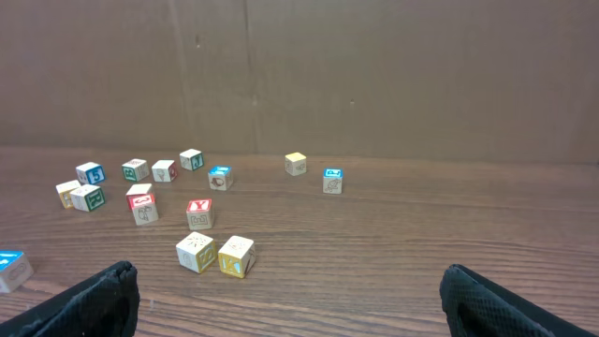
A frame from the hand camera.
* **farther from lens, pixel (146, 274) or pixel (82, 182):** pixel (82, 182)
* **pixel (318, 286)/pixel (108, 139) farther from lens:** pixel (108, 139)
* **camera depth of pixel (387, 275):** 332 mm
